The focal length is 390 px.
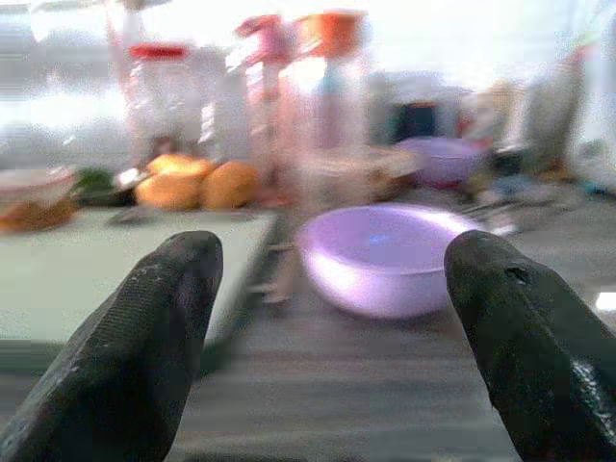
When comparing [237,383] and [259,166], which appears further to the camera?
[259,166]

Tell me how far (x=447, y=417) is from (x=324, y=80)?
0.32 m

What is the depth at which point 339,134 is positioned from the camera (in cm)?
42.4

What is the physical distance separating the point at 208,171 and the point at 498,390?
21.03 inches

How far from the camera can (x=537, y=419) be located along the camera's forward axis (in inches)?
2.53

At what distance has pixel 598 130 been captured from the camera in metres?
0.56

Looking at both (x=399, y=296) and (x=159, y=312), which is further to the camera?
(x=399, y=296)

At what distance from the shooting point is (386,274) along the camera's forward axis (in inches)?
9.65

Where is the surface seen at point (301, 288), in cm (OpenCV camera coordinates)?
(-0.7, 4.9, 34.2)

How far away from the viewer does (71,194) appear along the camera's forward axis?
0.47 meters

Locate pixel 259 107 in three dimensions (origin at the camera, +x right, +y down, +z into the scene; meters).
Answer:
(-0.068, -0.171, 0.532)

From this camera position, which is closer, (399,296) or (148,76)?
(399,296)

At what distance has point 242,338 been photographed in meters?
0.28

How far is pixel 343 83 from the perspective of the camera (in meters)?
0.40

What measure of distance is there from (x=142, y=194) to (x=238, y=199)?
0.431ft

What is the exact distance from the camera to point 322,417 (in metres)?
0.22

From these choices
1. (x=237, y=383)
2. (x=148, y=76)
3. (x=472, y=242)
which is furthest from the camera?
(x=148, y=76)

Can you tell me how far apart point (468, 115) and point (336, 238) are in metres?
0.51

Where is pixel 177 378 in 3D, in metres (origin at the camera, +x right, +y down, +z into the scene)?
(-0.024, 0.027, 0.072)

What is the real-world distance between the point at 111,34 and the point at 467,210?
2.342 feet

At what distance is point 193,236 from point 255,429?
0.532 ft

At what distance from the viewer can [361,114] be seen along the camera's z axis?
1.403 ft

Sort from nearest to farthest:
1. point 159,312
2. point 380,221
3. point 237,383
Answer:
point 159,312 → point 237,383 → point 380,221
